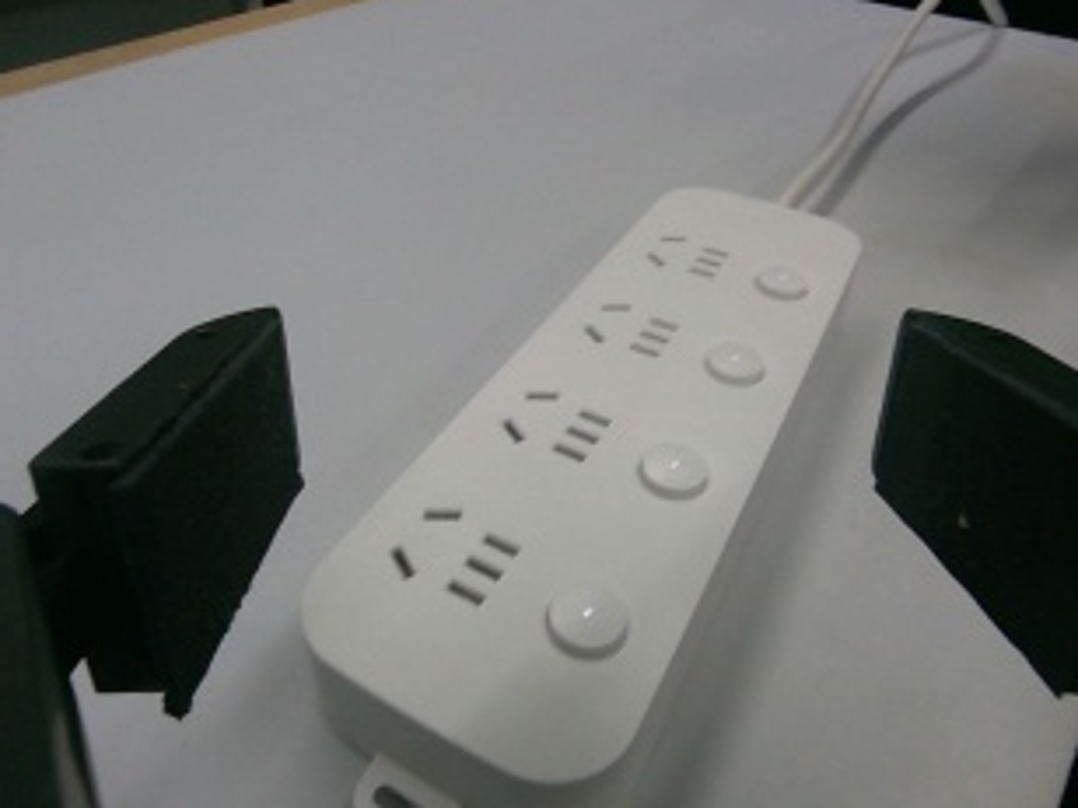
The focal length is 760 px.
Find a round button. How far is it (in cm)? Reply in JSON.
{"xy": [586, 610], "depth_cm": 14.4}
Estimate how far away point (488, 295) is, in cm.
27.2
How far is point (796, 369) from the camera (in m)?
0.197
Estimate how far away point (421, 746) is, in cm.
13.2
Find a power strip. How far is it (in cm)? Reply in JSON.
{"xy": [509, 596], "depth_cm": 14.6}
